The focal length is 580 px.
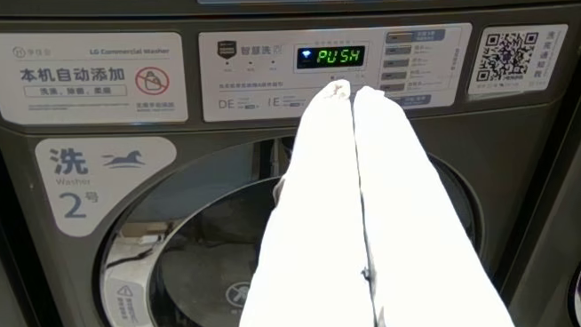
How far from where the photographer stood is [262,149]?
0.663m

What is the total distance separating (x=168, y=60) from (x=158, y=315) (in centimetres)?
41.6

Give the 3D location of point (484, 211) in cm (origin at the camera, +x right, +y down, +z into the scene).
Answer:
(26.7, 6.5, 80.6)

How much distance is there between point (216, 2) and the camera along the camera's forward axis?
1.738 ft

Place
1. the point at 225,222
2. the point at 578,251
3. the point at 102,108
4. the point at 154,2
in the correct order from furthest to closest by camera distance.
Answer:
the point at 578,251 → the point at 225,222 → the point at 102,108 → the point at 154,2

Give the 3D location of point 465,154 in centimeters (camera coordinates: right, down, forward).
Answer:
(21.5, -1.3, 71.9)

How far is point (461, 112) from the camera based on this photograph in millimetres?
671

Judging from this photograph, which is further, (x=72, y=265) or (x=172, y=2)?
(x=72, y=265)

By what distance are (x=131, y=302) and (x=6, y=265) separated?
0.568 ft

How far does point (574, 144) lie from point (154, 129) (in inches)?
21.18

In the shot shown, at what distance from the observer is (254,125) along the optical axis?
0.631 metres

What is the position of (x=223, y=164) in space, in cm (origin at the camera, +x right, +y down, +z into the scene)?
(-7.7, 0.0, 66.8)

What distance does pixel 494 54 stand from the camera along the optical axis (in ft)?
2.055

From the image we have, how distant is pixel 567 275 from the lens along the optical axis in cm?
89.2

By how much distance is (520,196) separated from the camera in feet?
2.650

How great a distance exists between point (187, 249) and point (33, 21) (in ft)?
1.158

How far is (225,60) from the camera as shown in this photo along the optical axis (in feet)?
1.877

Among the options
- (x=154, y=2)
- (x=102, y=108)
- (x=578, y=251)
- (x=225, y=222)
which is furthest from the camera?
(x=578, y=251)

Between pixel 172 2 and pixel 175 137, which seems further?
pixel 175 137

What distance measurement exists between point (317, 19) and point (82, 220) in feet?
1.201

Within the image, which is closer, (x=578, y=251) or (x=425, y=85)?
(x=425, y=85)

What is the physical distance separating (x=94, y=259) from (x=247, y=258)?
195 mm

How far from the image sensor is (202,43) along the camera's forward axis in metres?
0.557
